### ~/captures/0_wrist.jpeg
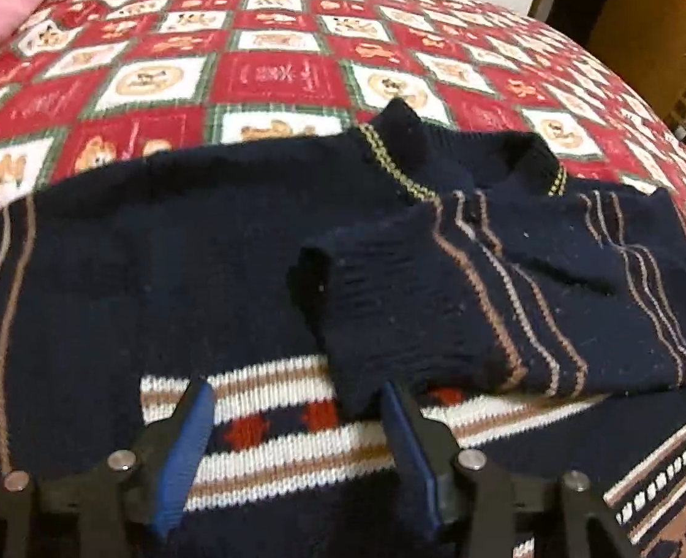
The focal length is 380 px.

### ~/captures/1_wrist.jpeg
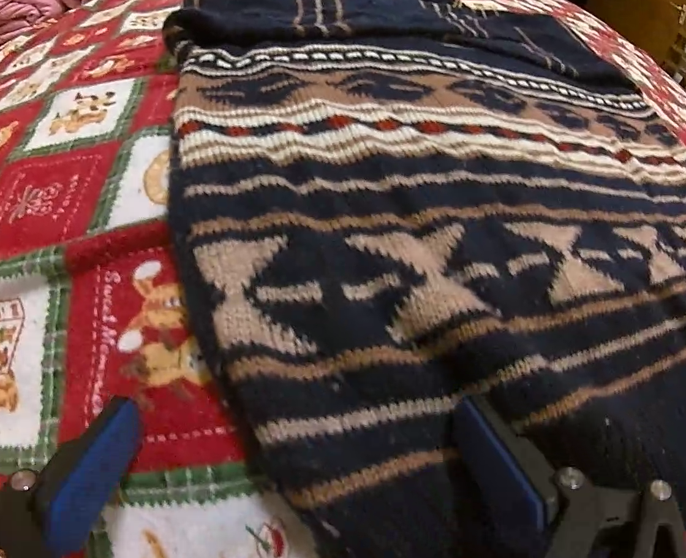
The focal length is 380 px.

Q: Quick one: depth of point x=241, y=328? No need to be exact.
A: 12 centimeters.
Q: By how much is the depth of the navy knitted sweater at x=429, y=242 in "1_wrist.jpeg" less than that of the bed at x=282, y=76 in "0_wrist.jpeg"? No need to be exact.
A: 11 centimeters.
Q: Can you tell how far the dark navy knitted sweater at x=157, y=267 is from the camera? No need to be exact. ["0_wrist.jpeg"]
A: 14 centimeters.
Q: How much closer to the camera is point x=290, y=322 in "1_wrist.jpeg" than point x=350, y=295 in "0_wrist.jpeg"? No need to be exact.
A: 2 centimeters.
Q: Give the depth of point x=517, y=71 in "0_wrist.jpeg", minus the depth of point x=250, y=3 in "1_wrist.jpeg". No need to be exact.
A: 12 centimeters.
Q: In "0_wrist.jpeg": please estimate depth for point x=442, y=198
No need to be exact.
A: 19 centimeters.
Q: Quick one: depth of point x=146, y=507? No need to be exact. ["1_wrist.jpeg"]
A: 10 centimeters.
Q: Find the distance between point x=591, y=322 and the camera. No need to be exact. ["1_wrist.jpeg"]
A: 14 centimeters.
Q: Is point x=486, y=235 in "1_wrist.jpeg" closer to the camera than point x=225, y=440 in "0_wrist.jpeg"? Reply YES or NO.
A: NO.
